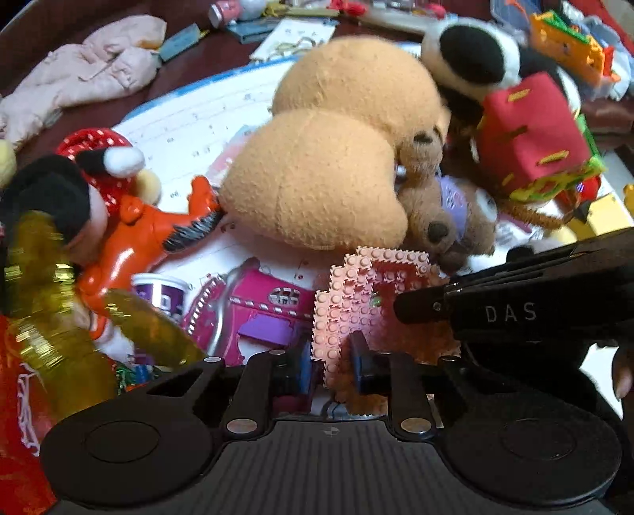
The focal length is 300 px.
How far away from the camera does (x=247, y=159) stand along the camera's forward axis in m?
0.17

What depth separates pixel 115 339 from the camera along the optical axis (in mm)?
197

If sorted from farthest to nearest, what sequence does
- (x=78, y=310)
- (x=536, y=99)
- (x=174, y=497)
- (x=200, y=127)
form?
(x=200, y=127), (x=78, y=310), (x=536, y=99), (x=174, y=497)

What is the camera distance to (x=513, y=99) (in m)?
0.15

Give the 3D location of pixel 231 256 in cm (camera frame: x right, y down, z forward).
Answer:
(-8.3, -1.2, 24.3)

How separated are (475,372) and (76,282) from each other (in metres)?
0.26

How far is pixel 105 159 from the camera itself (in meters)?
0.17

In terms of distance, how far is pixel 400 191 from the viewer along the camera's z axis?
197 mm

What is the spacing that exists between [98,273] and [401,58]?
274 millimetres

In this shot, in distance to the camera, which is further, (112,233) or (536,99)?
(112,233)

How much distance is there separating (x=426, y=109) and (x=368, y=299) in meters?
0.14

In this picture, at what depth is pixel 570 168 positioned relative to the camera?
0.481 ft

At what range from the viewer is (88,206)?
0.14m

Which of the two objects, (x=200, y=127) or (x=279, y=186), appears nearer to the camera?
(x=279, y=186)

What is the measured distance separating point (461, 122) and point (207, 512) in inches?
11.01

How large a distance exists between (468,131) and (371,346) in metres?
0.20

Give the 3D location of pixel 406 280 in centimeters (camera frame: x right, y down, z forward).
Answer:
(4.4, 0.6, 16.6)

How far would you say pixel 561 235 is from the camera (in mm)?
208

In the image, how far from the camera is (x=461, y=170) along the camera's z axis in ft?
0.75

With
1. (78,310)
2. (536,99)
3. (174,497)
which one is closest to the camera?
(174,497)

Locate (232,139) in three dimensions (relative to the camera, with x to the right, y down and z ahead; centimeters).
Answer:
(-10.3, -13.9, 28.3)

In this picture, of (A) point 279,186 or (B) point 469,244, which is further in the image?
(B) point 469,244

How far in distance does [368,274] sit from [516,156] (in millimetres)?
134
